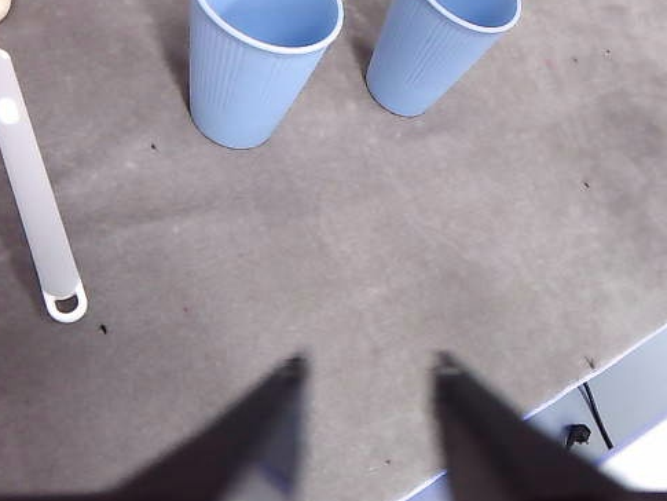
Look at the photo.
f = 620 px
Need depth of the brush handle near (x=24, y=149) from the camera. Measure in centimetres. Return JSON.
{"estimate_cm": 34.9}
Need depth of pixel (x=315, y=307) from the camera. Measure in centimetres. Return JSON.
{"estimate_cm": 38.5}
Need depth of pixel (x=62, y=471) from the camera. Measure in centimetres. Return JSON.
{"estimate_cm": 30.5}
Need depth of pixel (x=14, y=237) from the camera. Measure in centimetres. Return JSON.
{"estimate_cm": 34.6}
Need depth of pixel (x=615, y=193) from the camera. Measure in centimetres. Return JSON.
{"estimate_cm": 52.5}
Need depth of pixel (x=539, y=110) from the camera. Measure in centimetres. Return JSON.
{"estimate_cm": 54.0}
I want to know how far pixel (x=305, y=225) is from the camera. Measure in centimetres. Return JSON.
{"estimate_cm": 40.9}
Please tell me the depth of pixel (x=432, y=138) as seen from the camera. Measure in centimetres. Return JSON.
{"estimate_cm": 48.2}
